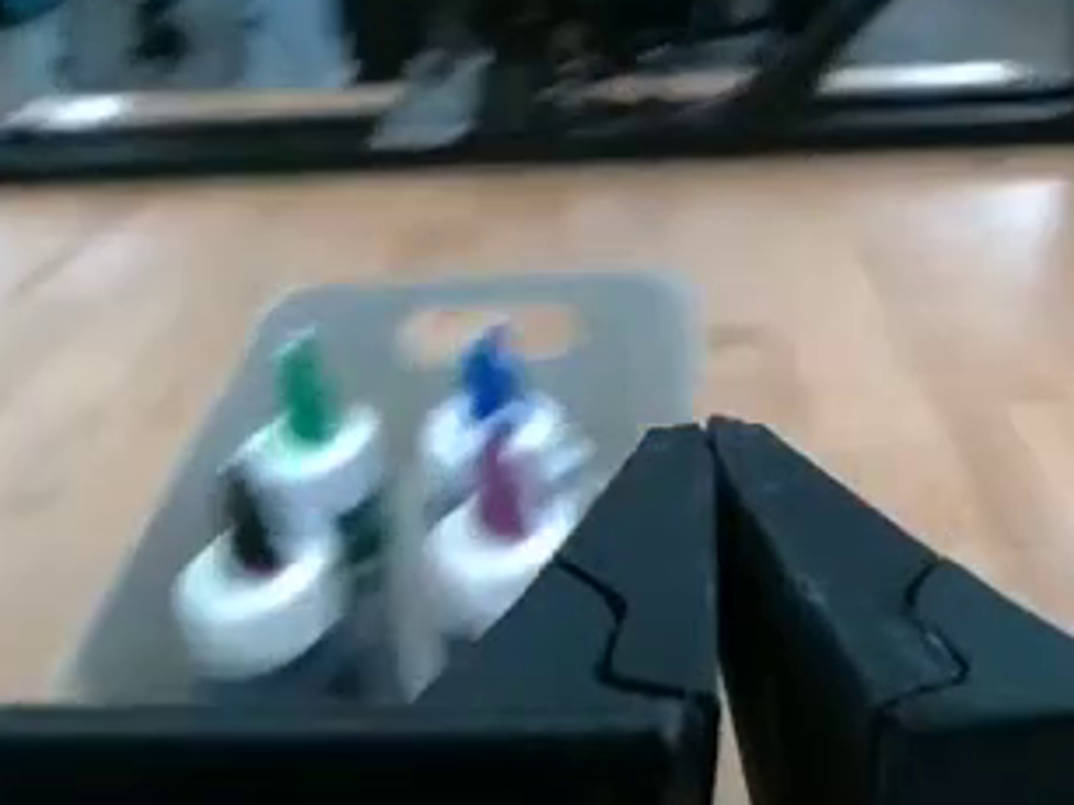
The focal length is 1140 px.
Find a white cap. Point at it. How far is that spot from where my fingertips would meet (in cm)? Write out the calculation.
Where the fingertips would meet: pixel (694, 453), depth ≈ 11.0 cm
White cap: pixel (257, 621), depth ≈ 22.1 cm
Ahead = object depth − fingertip depth = 22.1 − 11.0 = 11.1 cm
Right of the fingertips ≈ -7.5 cm
Down from the fingertips ≈ 5.2 cm
Distance = √(ahead² + right² + down²) = √(11.1² + (-7.5)² + 5.2²) = 14.4 cm
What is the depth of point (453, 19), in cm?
68.2
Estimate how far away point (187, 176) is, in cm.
70.9
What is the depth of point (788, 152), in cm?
70.4
